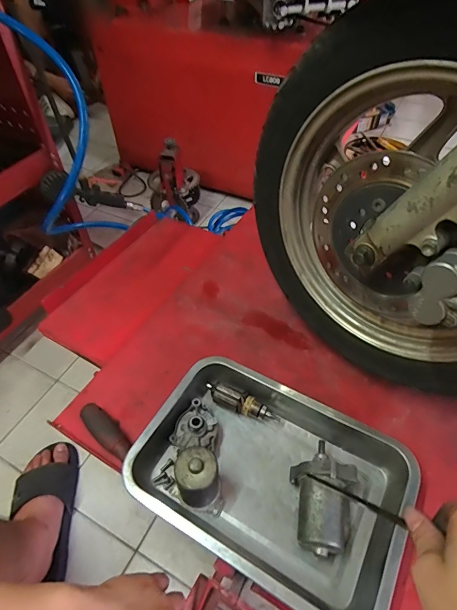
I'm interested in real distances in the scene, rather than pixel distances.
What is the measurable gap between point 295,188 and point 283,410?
0.303 m

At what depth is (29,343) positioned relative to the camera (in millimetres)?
1058

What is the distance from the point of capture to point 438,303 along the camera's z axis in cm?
34.8

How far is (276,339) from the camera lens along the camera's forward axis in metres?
0.624

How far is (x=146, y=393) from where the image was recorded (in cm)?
55.9

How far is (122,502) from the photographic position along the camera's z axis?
791 mm

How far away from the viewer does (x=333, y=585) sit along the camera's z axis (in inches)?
16.03

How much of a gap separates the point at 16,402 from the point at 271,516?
747 mm

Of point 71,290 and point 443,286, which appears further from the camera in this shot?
point 71,290

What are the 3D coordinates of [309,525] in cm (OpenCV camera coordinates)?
(8.7, 23.5, 40.8)

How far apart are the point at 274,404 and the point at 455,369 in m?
0.227

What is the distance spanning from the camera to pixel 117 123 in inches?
61.73

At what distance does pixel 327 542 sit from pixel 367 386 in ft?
0.769

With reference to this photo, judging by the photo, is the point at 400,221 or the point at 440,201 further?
the point at 400,221

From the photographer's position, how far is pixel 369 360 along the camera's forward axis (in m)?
0.539

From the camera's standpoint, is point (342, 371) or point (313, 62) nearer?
point (313, 62)

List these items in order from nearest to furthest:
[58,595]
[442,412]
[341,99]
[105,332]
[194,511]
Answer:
[58,595], [341,99], [194,511], [442,412], [105,332]

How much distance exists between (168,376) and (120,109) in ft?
4.386

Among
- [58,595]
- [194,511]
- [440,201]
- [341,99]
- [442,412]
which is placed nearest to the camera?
[58,595]

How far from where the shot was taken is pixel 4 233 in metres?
1.092

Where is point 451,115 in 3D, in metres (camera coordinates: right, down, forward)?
(0.217, -0.184, 0.373)

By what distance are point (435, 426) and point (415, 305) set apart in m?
0.253

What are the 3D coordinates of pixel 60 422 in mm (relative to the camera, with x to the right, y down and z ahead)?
(-238, 166, 544)
